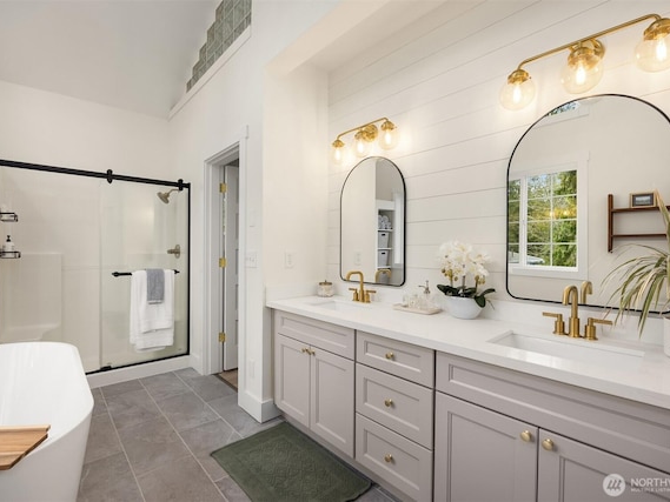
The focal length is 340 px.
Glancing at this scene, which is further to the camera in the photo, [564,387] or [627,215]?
[627,215]

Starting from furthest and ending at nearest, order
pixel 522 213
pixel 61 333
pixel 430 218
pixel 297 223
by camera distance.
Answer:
pixel 61 333 > pixel 297 223 > pixel 430 218 > pixel 522 213

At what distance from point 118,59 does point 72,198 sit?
147 cm

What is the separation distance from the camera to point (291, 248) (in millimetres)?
2609

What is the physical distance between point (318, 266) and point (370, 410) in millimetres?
1300

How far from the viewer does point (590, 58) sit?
56.8 inches

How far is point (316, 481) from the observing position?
181 cm

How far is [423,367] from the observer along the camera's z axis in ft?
4.88

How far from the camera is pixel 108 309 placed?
126 inches

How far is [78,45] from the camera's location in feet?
10.4

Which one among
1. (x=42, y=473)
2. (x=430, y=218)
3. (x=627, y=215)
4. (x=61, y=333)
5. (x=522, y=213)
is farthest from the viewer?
(x=61, y=333)

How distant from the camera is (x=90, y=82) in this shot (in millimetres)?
3432

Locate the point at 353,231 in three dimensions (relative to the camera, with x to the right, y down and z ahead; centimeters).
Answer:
(15, -15, 261)

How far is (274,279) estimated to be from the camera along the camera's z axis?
8.26 ft

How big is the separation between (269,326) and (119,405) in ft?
4.65

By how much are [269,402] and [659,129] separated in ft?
8.62

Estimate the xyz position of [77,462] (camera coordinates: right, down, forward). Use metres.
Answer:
(-0.84, 0.69, 1.10)

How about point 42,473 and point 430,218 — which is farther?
point 430,218

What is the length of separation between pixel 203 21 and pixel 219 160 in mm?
1483

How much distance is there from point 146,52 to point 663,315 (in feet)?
14.7

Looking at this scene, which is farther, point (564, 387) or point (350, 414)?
point (350, 414)

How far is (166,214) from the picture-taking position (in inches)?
138

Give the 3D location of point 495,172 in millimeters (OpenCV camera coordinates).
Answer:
(861, -423, 1817)
